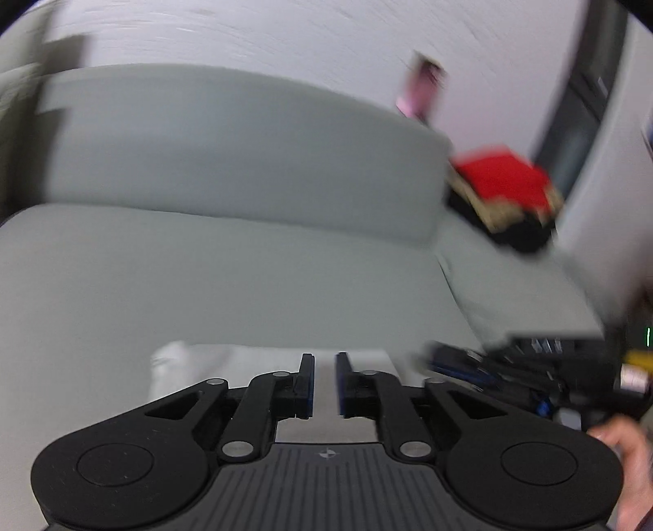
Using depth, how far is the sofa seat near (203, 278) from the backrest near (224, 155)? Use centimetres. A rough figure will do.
~23 cm

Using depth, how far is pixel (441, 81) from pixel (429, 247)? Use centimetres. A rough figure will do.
~38 cm

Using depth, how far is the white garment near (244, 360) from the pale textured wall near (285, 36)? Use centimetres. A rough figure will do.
~58 cm

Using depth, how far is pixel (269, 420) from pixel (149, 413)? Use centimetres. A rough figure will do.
~3 cm

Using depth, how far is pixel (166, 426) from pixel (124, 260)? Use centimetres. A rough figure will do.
~33 cm

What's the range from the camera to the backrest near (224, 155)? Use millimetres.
~437 mm

